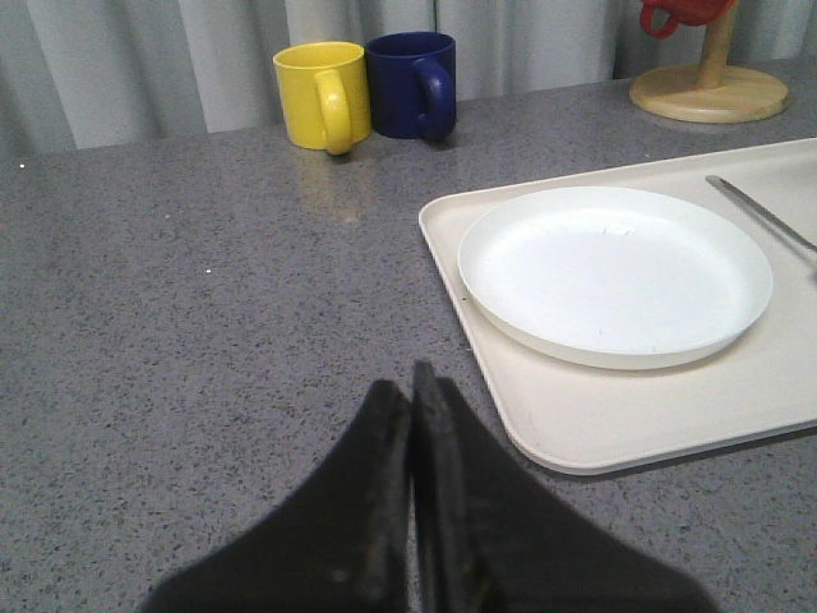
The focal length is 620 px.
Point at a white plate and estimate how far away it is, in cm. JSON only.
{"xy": [608, 277], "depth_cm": 40.8}
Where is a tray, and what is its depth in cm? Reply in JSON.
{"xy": [582, 420], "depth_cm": 31.5}
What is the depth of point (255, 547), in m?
0.065
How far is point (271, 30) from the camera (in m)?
0.652
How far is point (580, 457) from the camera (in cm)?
29.7
